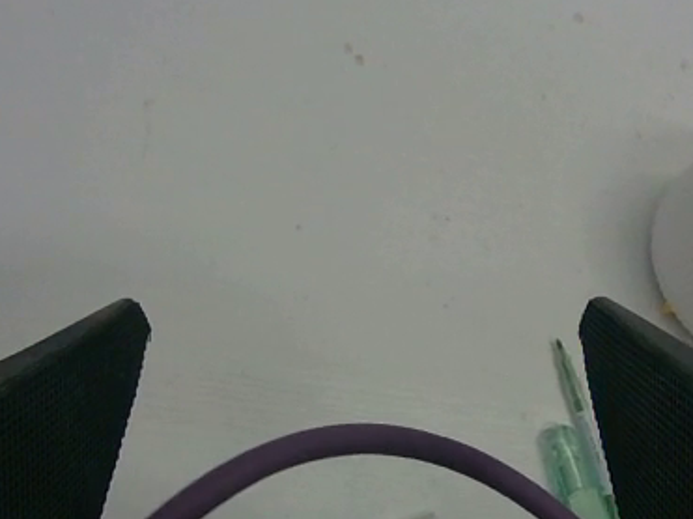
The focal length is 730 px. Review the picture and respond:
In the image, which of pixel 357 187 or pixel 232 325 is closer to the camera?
pixel 232 325

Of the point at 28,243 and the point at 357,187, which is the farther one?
the point at 357,187

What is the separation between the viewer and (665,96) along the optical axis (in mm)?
527

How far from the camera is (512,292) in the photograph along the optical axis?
0.454 m

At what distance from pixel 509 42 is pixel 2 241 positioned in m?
0.361

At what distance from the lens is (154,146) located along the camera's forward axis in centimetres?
45.4

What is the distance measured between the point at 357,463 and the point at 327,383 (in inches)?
1.85

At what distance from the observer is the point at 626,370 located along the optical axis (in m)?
0.123

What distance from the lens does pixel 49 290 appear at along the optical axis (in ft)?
1.362

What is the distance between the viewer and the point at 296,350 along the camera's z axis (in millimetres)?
423

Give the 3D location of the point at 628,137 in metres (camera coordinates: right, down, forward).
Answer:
(0.203, -0.088, 0.509)

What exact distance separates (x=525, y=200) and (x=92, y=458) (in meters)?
0.392

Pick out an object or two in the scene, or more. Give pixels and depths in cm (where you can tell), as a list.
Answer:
- purple cable (350, 439)
- mint marker (578, 497): 40.3 cm

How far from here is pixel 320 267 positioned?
442 millimetres

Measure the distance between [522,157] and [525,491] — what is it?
218mm

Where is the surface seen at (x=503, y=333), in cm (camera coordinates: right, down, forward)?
(9.7, 4.5, 44.4)

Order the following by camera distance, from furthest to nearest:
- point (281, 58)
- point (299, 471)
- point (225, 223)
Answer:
point (281, 58) > point (225, 223) > point (299, 471)

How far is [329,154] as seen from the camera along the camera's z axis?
0.470m
